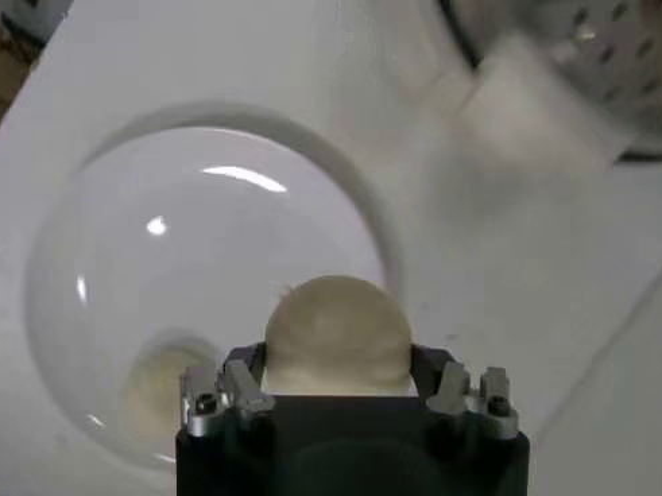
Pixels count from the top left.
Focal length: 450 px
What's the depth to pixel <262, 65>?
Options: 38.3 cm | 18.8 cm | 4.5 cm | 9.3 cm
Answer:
38.3 cm
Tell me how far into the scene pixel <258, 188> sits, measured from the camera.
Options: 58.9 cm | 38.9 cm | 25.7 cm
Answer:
38.9 cm
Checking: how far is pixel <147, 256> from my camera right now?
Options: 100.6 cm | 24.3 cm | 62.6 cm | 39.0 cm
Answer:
39.0 cm
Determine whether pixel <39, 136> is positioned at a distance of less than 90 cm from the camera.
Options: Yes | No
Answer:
Yes
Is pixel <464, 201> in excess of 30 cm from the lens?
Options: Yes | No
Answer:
Yes
